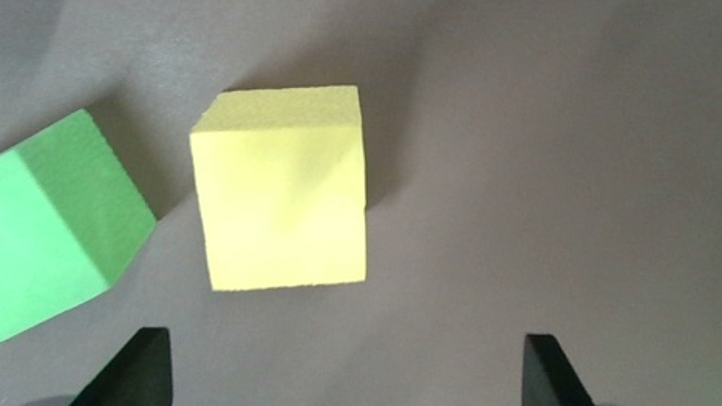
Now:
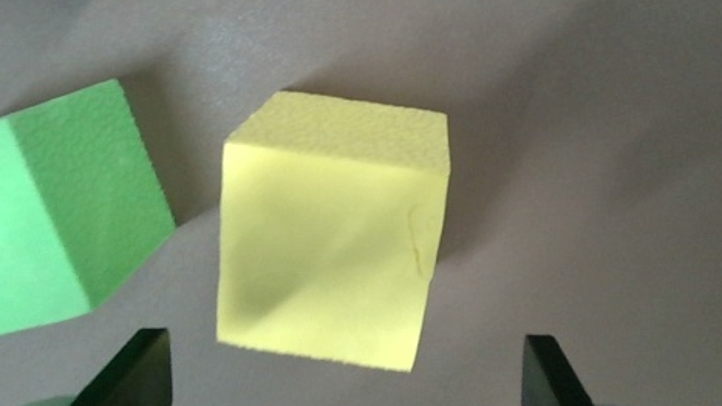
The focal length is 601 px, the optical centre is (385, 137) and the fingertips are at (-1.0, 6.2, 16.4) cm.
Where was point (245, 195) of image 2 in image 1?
[213, 172]
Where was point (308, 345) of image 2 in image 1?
[284, 278]
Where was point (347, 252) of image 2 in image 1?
[299, 201]
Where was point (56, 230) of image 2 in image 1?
[69, 230]
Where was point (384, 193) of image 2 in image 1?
[316, 149]
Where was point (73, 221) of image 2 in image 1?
[79, 222]
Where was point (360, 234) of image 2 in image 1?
[306, 185]
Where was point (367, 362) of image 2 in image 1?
[330, 280]
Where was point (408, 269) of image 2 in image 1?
[347, 203]
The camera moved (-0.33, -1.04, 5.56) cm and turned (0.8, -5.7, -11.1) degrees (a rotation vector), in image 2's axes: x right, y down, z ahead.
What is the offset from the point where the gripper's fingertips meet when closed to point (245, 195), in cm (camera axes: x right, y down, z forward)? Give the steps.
Match in image 1: (213, 172)
Lens distortion: small
Corrected for the turn = (213, 172) rotated by (-0.8, 5.7, 11.1) degrees = (271, 152)
Shift in y = 152 - 195 = -43 px
Pixels from centre = 152 - 137 = 15 px
Depth = (focal length * move down - pixels from centre * move ahead) / shift = (601 * (-1.04) - 15 * 5.56) / (-43) = (-625.04 - 83.4) / (-43) = -708.44 / (-43) = 16.5 cm
Right of the camera = (x - centre x) * depth / focal length = (245 - 385) * 16.5 / 601 = -3.8 cm
Down from the camera = (y - centre y) * depth / focal length = (195 - 137) * 16.5 / 601 = 1.6 cm
Offset = (right, down, depth) - fingertips = (-3.8, 1.6, 16.5) - (-1.0, 6.2, 16.4) = (-2.8, -4.6, 0.1) cm
Is that point where the fingertips would close? no
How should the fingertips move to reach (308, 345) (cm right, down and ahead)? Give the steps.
Match in image 1: (284, 278)
Lens distortion: small
Corrected for the turn = (284, 278) rotated by (-0.8, 5.7, 11.1) degrees = (318, 269)
Shift in y = 269 - 345 = -76 px
Pixels from centre = 269 - 137 = 132 px
Depth = (focal length * move down - pixels from centre * move ahead) / shift = (601 * (-1.04) - 132 * 5.56) / (-76) = (-625.04 - 733.92) / (-76) = -1358.96 / (-76) = 17.9 cm
Right of the camera = (x - centre x) * depth / focal length = (308 - 385) * 17.9 / 601 = -2.3 cm
Down from the camera = (y - centre y) * depth / focal length = (345 - 137) * 17.9 / 601 = 6.2 cm
Offset = (right, down, depth) - fingertips = (-2.3, 6.2, 17.9) - (-1.0, 6.2, 16.4) = (-1.3, 0.0, 1.5) cm
Is that point where the fingertips would close? maybe
